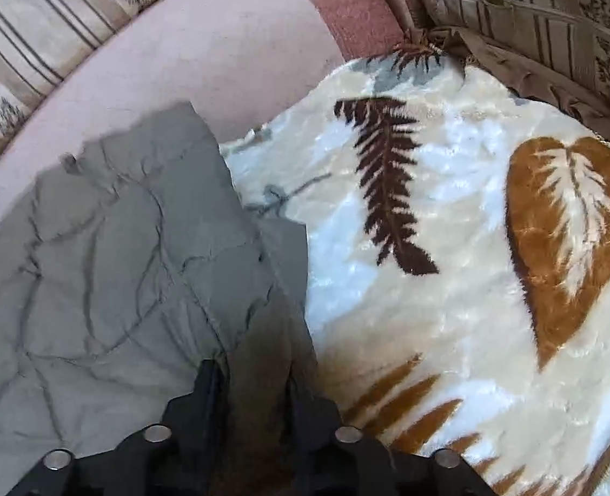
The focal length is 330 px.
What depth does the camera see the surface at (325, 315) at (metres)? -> 0.187 m
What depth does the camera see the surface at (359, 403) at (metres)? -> 0.150 m
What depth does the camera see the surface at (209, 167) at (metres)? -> 0.173 m
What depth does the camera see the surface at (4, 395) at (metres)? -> 0.109 m
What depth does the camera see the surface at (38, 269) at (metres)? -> 0.153 m
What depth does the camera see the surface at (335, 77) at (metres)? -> 0.349 m
